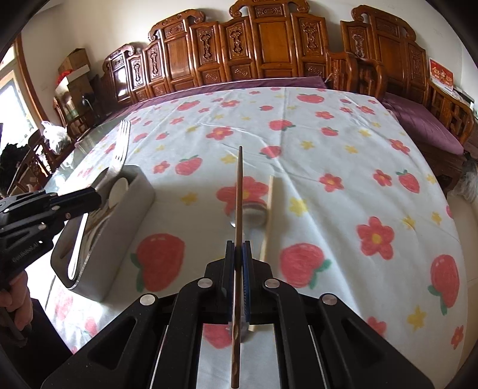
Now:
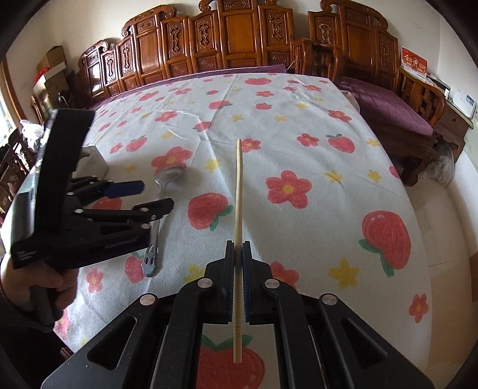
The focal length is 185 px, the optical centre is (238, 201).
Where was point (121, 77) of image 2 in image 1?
[149, 82]
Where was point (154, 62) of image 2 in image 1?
[184, 68]
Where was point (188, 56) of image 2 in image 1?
[221, 63]
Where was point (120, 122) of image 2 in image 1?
[159, 133]
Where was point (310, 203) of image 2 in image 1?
[395, 254]
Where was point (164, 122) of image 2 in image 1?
[219, 141]
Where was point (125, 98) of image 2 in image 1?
[160, 106]
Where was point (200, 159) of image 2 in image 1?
[281, 197]
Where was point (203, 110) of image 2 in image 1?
[264, 131]
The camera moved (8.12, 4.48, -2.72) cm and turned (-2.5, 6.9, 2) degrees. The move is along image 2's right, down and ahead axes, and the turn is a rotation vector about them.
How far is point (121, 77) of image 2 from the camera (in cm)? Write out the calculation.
Match in image 1: (149, 82)
Lens distortion: too large to triangulate
Depth by eye ≈ 106.8 cm
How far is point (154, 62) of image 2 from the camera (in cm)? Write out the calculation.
Match in image 1: (184, 68)
Lens distortion: too large to triangulate
Depth by eye ≈ 99.1 cm
